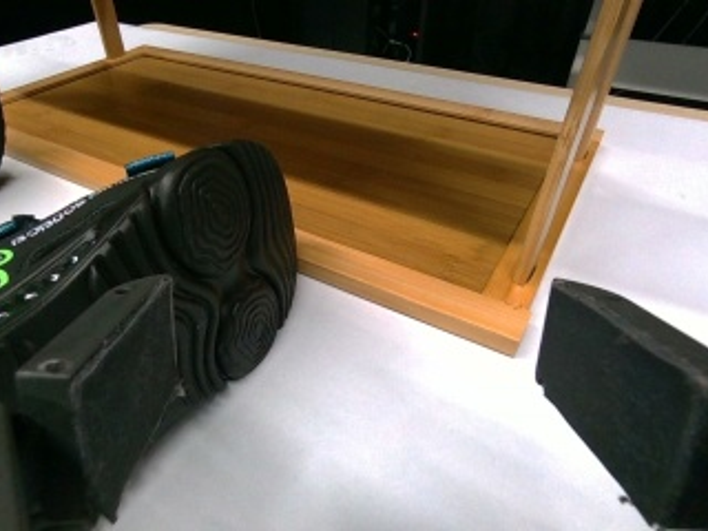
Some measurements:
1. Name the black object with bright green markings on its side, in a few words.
A black shoe
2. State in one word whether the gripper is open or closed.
Open
3. Tell me if the three-tier bamboo shelf at (417, 299) is farther away than the surface at (313, 231).
no
4. What's nearer the camera in this picture, the surface at (91, 231) or the surface at (87, 421)?
the surface at (87, 421)
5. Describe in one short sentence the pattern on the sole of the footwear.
The sole has wavy, concentric ridges that look like contour lines.
6. is the surface at (598, 233) more distant from the lens than the surface at (527, 505)
yes
7. Does the camera see the surface at (102, 209) from a shorter distance than the surface at (319, 328)?
yes
